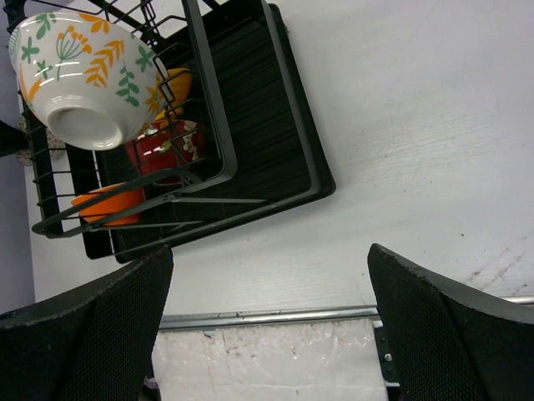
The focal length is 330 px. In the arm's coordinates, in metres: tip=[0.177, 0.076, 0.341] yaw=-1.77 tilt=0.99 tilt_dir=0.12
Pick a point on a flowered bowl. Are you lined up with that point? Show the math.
Flowered bowl: pixel (89, 78)
Spot straight below the gripper: (375, 227)
Gap right in the picture: about -0.142 m
Gap up in the picture: about 0.107 m
Picture right, in the arm's axes = (cos(yaw), sin(yaw)) = (cos(-1.77), sin(-1.77)) = (-0.198, -0.980)
Picture up, in the arm's axes = (-sin(yaw), cos(yaw)) = (0.980, -0.198)
Move = gap right * picture right + gap up * picture up = -0.142 * (-0.198, -0.980) + 0.107 * (0.980, -0.198) = (0.133, 0.118) m
Goal = tip + move = (0.177, 0.076) + (0.133, 0.118) = (0.310, 0.194) m
Distance to move = sqrt(0.133^2 + 0.118^2) = 0.178 m
Lined up (within 0.02 m)? 0.178 >= 0.02, so no
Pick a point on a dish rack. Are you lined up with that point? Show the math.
Dish rack: pixel (262, 167)
Spot straight below the gripper: (375, 227)
Gap right in the picture: about -0.156 m
Gap up in the picture: about 0.088 m
Picture right, in the arm's axes = (cos(yaw), sin(yaw)) = (cos(-1.77), sin(-1.77)) = (-0.198, -0.980)
Picture up, in the arm's axes = (-sin(yaw), cos(yaw)) = (0.980, -0.198)
Move = gap right * picture right + gap up * picture up = -0.156 * (-0.198, -0.980) + 0.088 * (0.980, -0.198) = (0.117, 0.135) m
Goal = tip + move = (0.177, 0.076) + (0.117, 0.135) = (0.294, 0.211) m
Distance to move = sqrt(0.117^2 + 0.135^2) = 0.179 m
Lined up (within 0.02 m)? 0.179 >= 0.02, so no
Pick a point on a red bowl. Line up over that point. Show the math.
Red bowl: pixel (153, 152)
Spot straight below the gripper: (375, 227)
Gap right in the picture: about -0.254 m
Gap up in the picture: about 0.098 m
Picture right, in the arm's axes = (cos(yaw), sin(yaw)) = (cos(-1.77), sin(-1.77)) = (-0.198, -0.980)
Picture up, in the arm's axes = (-sin(yaw), cos(yaw)) = (0.980, -0.198)
Move = gap right * picture right + gap up * picture up = -0.254 * (-0.198, -0.980) + 0.098 * (0.980, -0.198) = (0.146, 0.230) m
Goal = tip + move = (0.177, 0.076) + (0.146, 0.230) = (0.323, 0.306) m
Distance to move = sqrt(0.146^2 + 0.230^2) = 0.272 m
Already lined up (within 0.02 m)? 0.272 >= 0.02, so no
